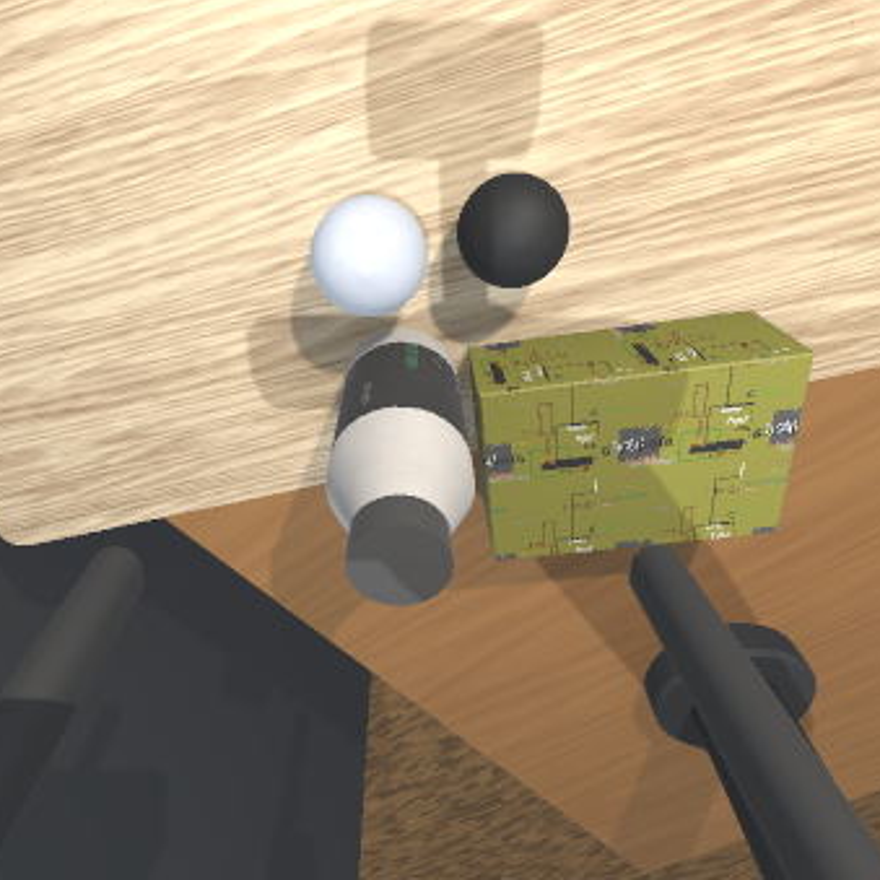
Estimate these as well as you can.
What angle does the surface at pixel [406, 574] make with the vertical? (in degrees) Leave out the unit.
90
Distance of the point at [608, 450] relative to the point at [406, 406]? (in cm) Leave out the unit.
8.7
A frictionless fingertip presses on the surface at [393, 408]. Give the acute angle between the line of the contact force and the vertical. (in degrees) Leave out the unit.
90
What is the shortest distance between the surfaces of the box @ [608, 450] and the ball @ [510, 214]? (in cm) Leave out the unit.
3.1
